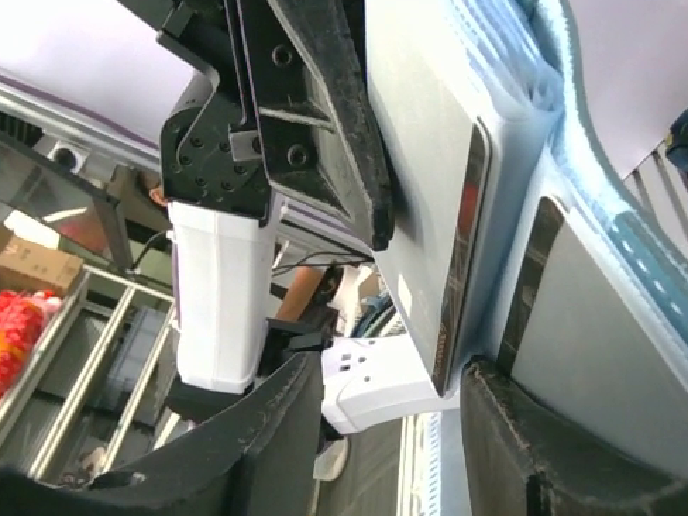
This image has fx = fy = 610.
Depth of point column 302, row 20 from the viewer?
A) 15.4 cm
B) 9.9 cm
A) 15.4 cm
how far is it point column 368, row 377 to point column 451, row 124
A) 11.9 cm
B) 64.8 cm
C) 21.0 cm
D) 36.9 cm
D) 36.9 cm
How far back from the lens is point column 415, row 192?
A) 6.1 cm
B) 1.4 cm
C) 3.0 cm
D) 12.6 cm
D) 12.6 cm
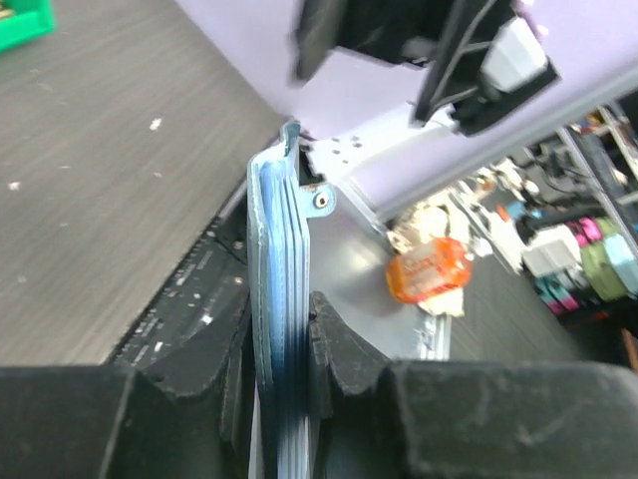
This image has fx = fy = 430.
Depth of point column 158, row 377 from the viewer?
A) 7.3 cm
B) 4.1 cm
A) 7.3 cm
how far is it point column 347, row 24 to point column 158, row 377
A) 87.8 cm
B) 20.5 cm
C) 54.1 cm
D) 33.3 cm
B) 20.5 cm
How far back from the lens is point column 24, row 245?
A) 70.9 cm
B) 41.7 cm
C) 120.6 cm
B) 41.7 cm
